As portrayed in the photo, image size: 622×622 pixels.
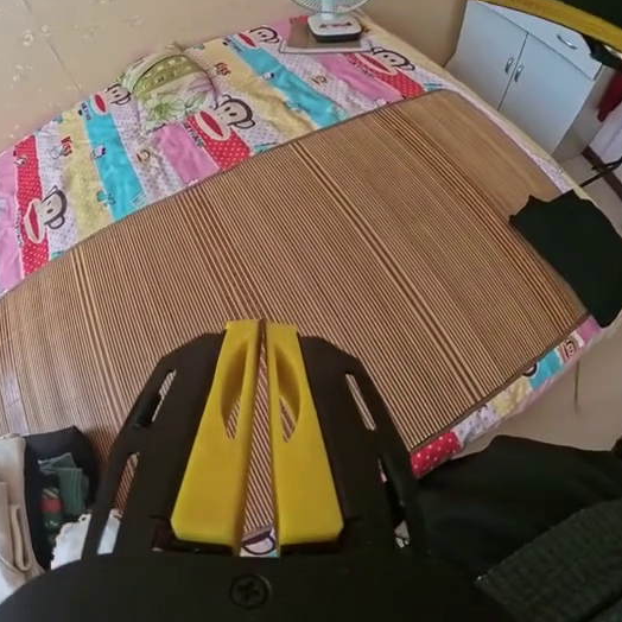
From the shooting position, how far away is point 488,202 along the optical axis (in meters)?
0.839

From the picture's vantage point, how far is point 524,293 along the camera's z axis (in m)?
0.745

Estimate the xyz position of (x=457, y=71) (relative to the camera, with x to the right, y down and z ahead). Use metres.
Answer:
(1.070, -1.652, 1.910)

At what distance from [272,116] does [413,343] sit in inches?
31.91

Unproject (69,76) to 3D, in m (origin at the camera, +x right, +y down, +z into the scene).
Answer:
(-0.941, -0.993, 0.945)

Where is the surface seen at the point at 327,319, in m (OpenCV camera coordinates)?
(0.035, 0.018, 0.721)

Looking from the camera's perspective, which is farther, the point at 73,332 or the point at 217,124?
the point at 217,124

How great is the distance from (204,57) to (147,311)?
1130 mm

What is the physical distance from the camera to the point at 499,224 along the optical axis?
0.814 meters

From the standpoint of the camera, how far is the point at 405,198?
0.842 m

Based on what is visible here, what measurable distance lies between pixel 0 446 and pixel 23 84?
1.389 metres

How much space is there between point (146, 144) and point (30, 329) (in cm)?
69.4

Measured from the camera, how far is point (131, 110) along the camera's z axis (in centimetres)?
101.4

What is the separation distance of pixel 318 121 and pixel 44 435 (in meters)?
1.134

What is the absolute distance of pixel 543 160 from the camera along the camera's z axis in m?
0.892

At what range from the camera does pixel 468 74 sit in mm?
1860

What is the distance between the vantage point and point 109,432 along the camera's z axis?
0.618 metres

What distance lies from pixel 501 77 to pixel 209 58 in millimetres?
1752

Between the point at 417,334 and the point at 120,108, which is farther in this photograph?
the point at 120,108

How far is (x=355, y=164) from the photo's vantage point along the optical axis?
887 mm

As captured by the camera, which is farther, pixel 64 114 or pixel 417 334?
pixel 64 114
